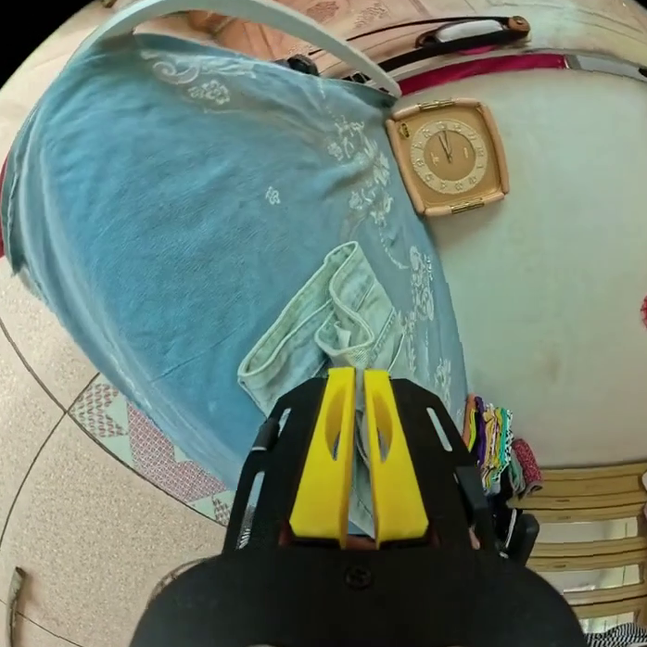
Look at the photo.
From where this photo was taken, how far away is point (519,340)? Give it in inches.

37.6 inches

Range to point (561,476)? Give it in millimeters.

1108 millimeters

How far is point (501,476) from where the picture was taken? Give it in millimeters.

1082 millimeters

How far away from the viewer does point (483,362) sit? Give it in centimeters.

110.5 centimeters

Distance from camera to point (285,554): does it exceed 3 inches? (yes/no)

no

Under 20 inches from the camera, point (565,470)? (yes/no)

no

